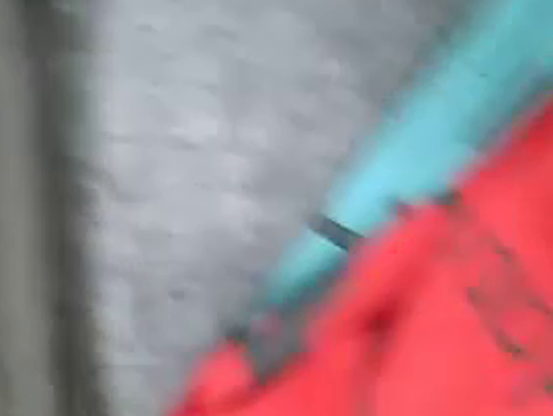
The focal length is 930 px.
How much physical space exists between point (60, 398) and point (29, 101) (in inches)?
2.72

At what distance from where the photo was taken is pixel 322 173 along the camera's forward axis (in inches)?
7.73

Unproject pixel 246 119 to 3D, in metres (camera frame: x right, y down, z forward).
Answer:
(-0.006, -0.018, 0.192)

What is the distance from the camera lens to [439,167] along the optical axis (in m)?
0.184

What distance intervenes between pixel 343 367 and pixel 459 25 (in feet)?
0.229

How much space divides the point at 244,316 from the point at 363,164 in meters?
0.042

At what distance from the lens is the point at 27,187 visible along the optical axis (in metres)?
0.193

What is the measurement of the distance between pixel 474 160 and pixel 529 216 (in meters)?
0.015

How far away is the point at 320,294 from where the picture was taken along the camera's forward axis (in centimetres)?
18.9

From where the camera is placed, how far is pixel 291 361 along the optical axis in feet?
0.604

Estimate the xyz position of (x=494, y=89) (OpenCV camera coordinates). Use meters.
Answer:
(0.040, -0.021, 0.181)

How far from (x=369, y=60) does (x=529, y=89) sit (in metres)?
0.031

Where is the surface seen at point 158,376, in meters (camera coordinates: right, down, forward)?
(-0.027, 0.038, 0.208)

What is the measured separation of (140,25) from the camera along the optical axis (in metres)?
0.185

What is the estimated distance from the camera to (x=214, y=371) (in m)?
0.189

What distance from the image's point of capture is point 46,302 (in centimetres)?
20.1

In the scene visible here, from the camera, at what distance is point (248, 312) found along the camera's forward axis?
204 millimetres
